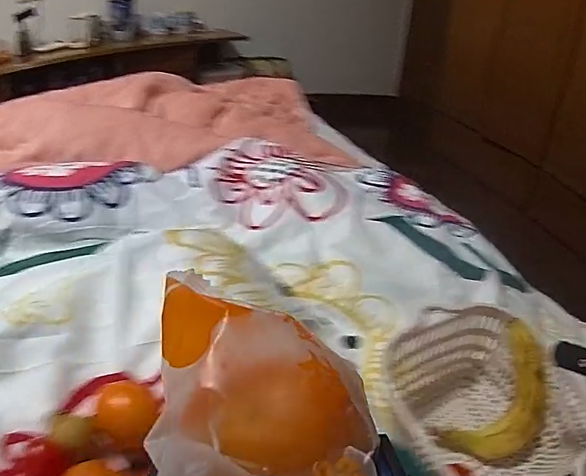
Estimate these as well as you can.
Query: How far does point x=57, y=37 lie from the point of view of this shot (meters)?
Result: Looks like 2.29 m.
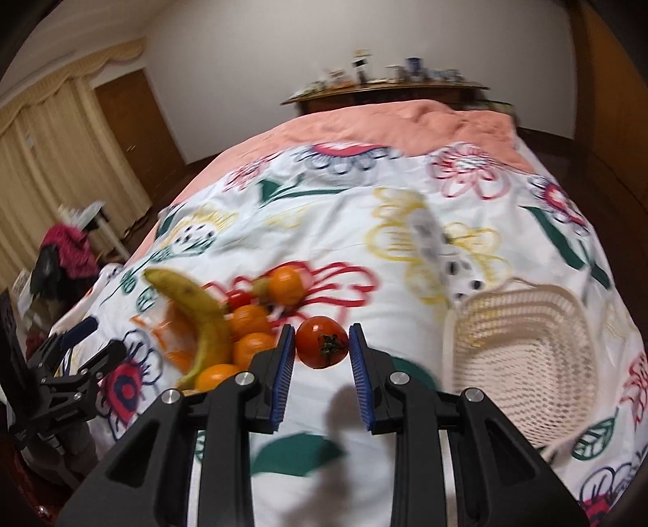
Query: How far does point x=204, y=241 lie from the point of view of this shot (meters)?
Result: Looks like 0.37 m.
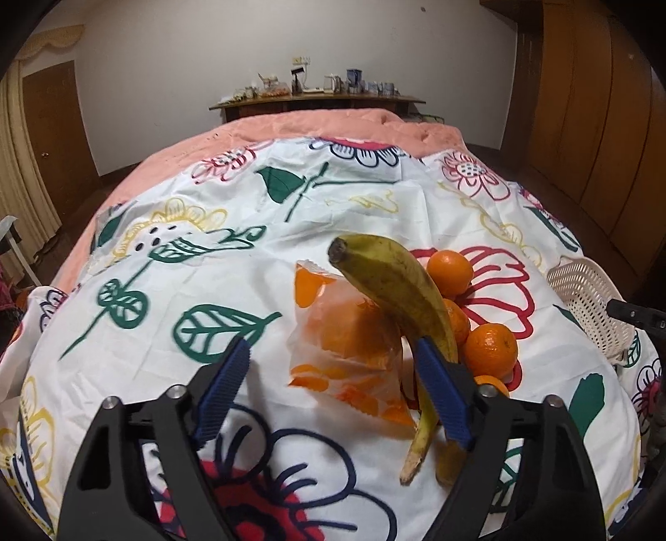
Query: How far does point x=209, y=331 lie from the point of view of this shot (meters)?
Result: Looks like 0.13 m.
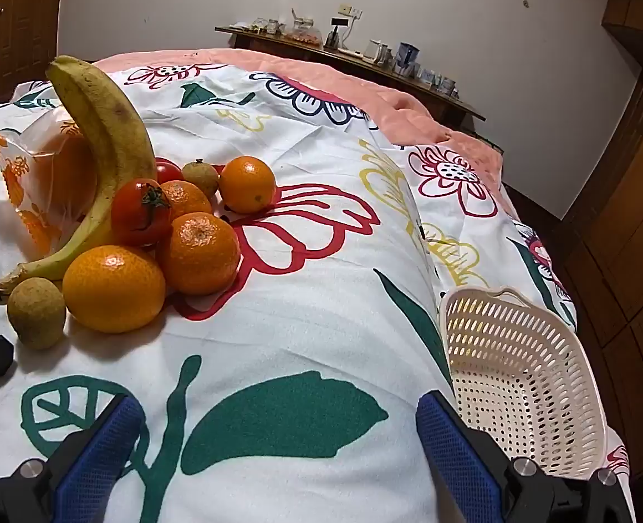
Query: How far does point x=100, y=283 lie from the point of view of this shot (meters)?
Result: Looks like 0.11 m.
